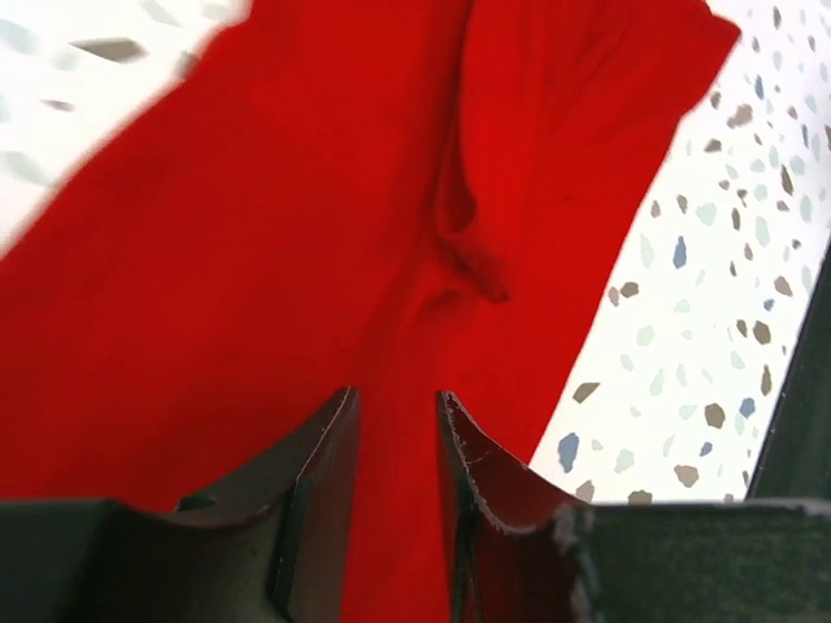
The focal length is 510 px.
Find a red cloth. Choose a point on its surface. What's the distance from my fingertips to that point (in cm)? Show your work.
Where the fingertips would meet: at (395, 399), depth ≈ 14.8 cm
Red cloth: at (382, 195), depth ≈ 19.4 cm
Ahead = object depth - fingertip depth = 19.4 - 14.8 = 4.6 cm
Right of the fingertips ≈ -0.8 cm
Down from the fingertips ≈ -7.0 cm
Straight-line distance = √(ahead² + right² + down²) = √(4.6² + (-0.8)² + (-7.0)²) = 8.4 cm
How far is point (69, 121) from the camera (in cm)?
15.9
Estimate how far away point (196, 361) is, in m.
0.168
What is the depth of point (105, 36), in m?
0.165
